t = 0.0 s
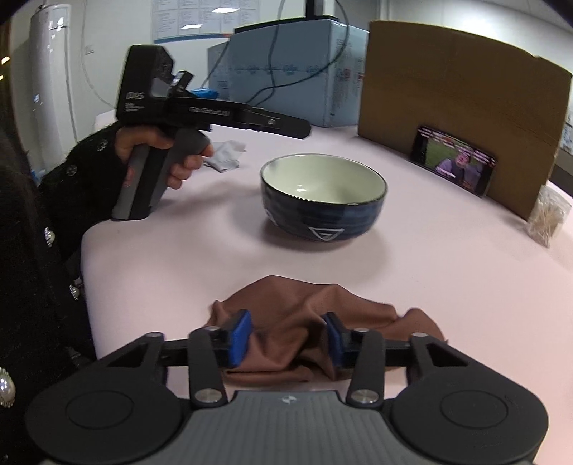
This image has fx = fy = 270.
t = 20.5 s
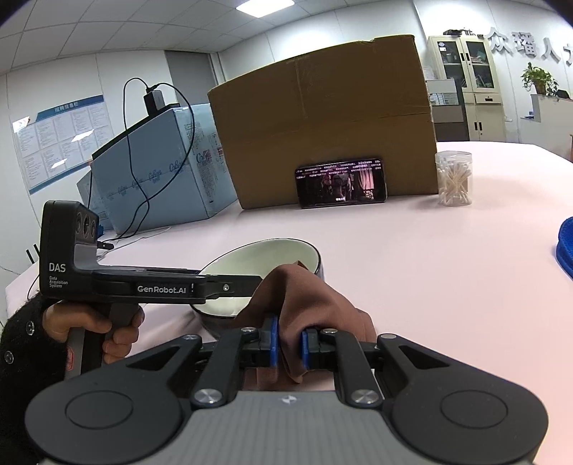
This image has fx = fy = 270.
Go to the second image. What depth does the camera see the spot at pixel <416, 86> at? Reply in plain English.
It's roughly 0.335 meters from the lens.
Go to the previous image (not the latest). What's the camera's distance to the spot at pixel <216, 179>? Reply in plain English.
Somewhere near 0.338 meters.
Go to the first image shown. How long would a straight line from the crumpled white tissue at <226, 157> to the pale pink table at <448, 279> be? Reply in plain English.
roughly 0.337 meters
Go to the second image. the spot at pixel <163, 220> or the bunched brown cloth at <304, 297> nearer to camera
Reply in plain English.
The bunched brown cloth at <304, 297> is closer.
